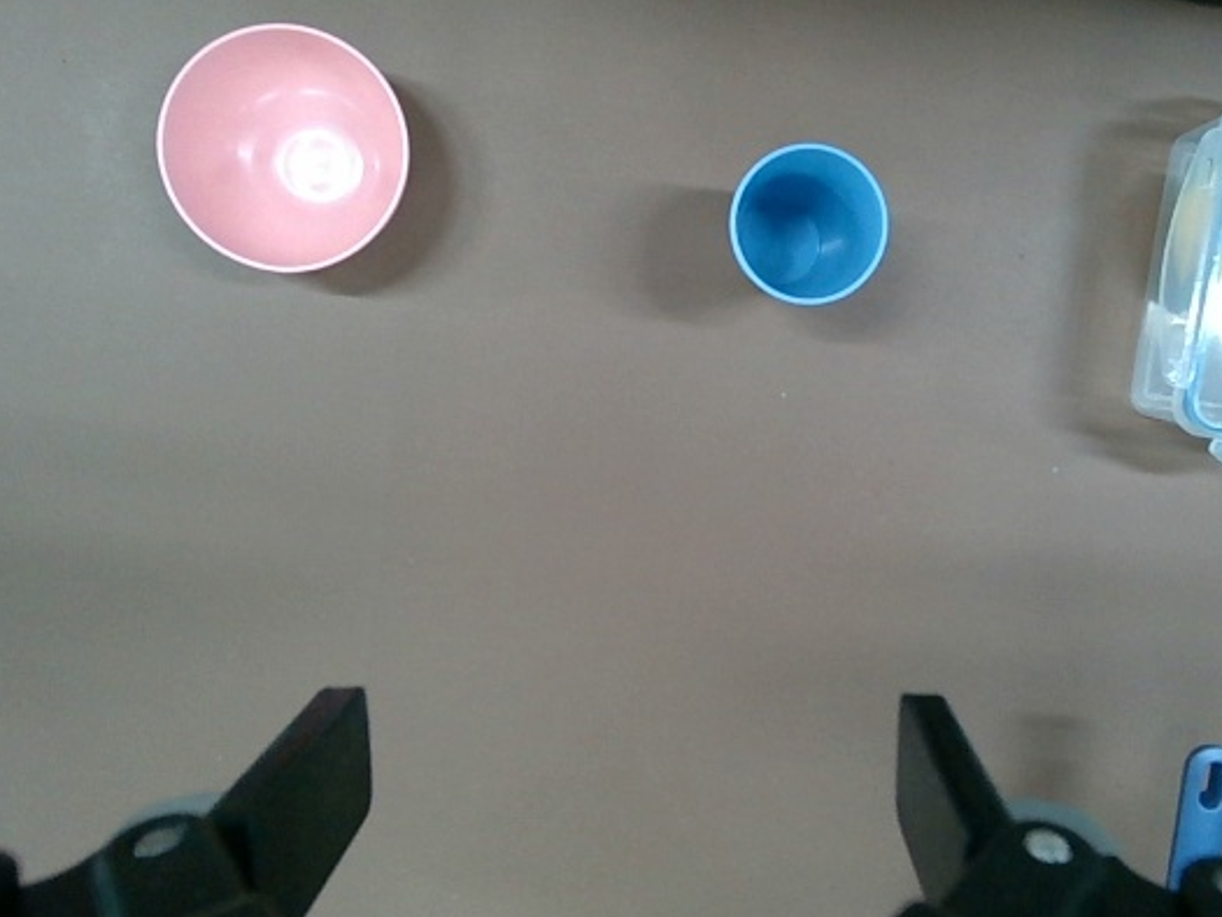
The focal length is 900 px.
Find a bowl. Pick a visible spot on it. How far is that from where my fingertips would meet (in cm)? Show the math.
Where the fingertips would meet: pixel (642, 713), depth ≈ 16.4 cm
Bowl: pixel (285, 154), depth ≈ 53.8 cm
Ahead = object depth - fingertip depth = 53.8 - 16.4 = 37.4 cm
Right of the fingertips ≈ -24.0 cm
Down from the fingertips ≈ -19.9 cm
Straight-line distance = √(ahead² + right² + down²) = √(37.4² + (-24.0)² + (-19.9)²) = 48.7 cm
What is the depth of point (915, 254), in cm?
57.8
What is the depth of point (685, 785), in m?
0.590
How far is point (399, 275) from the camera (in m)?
0.555
